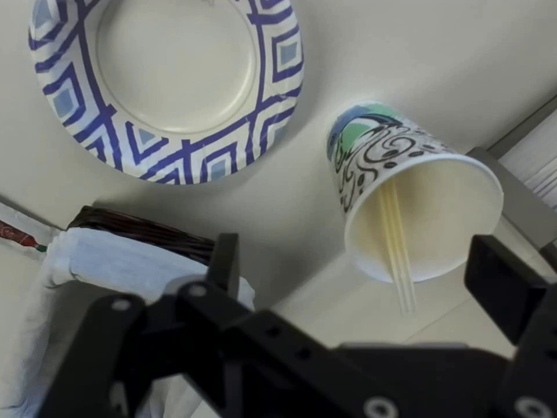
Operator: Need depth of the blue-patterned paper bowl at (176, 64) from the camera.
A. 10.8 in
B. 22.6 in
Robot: A
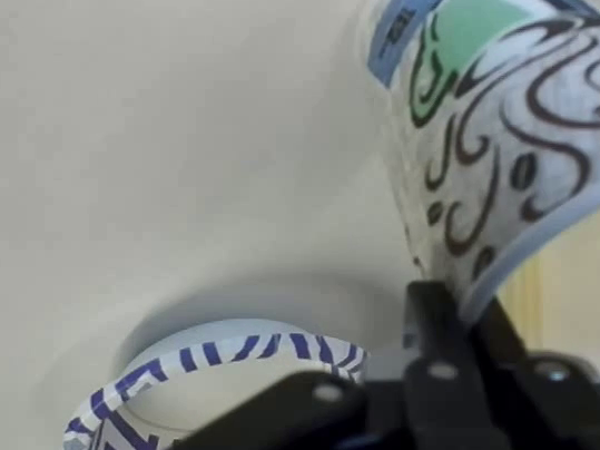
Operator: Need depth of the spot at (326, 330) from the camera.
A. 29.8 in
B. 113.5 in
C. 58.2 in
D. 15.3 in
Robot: D
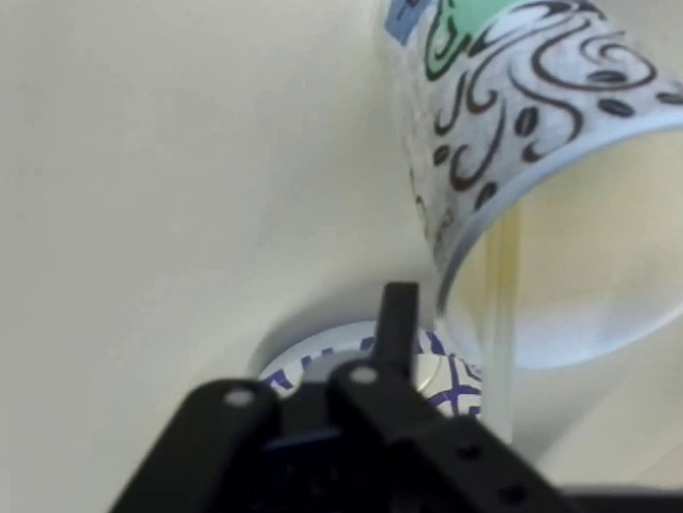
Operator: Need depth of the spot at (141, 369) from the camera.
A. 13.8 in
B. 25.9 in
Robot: A
